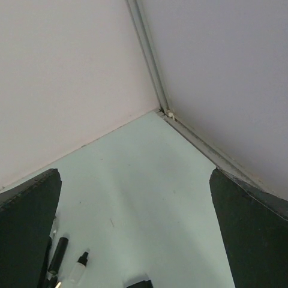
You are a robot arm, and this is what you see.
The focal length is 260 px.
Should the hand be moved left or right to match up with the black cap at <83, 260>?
Should be left.
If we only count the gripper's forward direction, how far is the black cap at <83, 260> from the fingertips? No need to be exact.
Around 5 cm to go.
